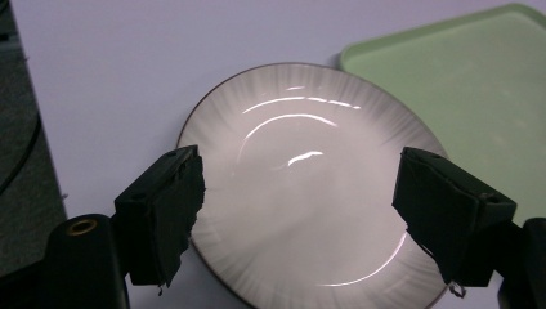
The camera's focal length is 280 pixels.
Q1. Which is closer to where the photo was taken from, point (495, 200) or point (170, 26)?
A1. Point (495, 200).

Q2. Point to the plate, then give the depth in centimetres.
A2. (303, 129), 21.8 centimetres

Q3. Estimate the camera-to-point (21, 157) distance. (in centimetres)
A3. 81.0 centimetres.

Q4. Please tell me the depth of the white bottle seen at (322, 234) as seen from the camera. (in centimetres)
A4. Not in the image.

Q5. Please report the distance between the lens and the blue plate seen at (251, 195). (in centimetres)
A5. No blue plate in this image.

